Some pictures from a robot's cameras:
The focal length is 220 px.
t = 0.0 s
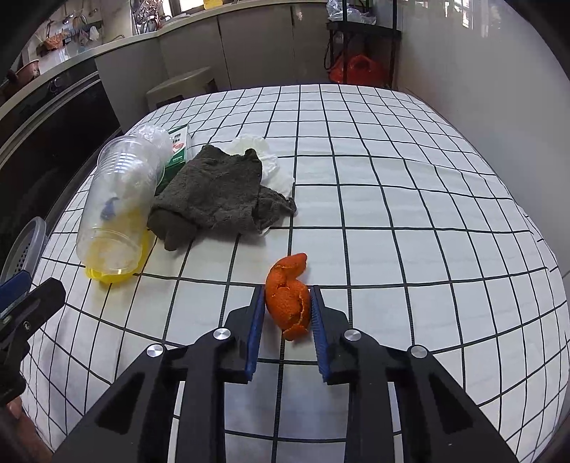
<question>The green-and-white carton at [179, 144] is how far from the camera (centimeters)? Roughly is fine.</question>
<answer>21</answer>
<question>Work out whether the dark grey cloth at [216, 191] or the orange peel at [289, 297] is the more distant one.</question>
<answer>dark grey cloth</answer>
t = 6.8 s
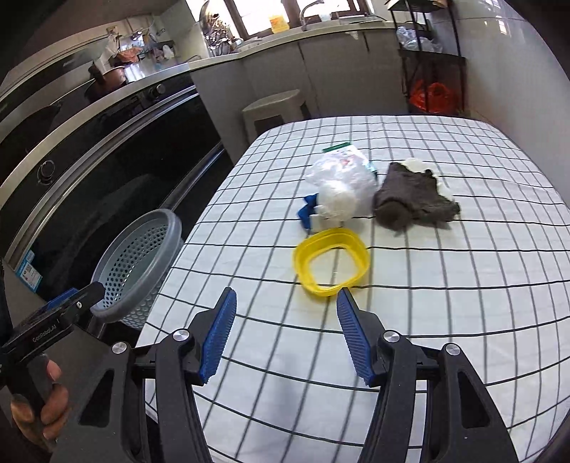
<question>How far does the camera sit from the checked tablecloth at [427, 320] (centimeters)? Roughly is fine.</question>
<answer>15</answer>
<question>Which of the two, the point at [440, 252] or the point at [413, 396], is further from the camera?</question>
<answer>point at [440, 252]</answer>
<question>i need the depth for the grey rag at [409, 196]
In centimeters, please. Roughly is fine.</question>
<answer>21</answer>
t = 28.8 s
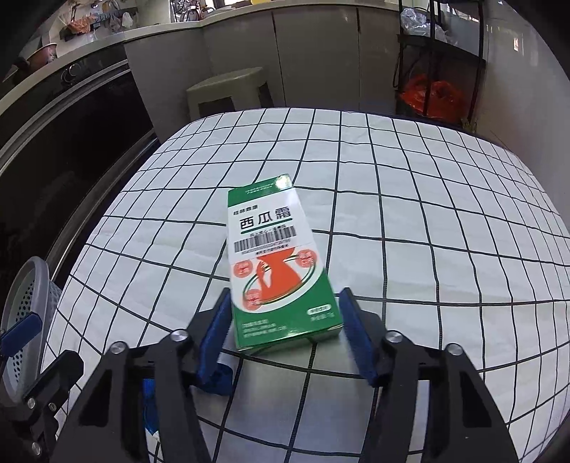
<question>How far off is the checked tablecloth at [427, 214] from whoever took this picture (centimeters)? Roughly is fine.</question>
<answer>16</answer>
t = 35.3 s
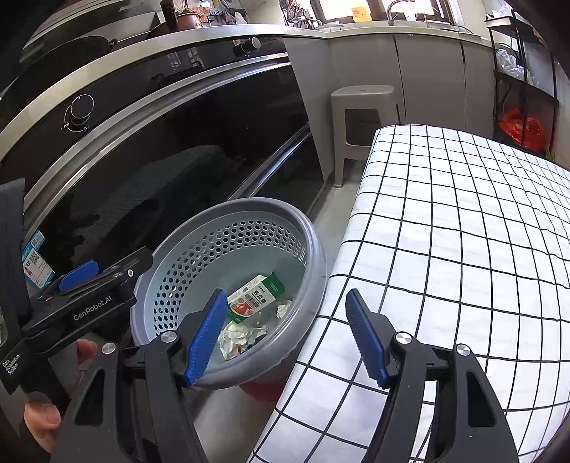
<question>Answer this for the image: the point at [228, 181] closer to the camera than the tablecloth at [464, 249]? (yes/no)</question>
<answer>No.</answer>
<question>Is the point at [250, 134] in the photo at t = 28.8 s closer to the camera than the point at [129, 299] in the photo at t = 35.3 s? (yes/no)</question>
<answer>No.</answer>
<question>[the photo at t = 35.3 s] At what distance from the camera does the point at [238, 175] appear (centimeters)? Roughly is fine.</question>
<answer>51</answer>
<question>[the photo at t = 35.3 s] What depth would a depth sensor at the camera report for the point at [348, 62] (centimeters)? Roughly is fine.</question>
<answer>81</answer>
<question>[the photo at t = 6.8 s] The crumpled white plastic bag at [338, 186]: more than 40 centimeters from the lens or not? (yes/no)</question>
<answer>No.</answer>
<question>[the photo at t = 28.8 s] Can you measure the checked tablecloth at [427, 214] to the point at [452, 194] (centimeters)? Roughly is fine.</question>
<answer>5</answer>
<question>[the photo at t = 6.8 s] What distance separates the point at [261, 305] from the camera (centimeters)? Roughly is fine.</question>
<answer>22</answer>
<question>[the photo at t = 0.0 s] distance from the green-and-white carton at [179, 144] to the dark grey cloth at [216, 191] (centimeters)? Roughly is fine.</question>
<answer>11</answer>
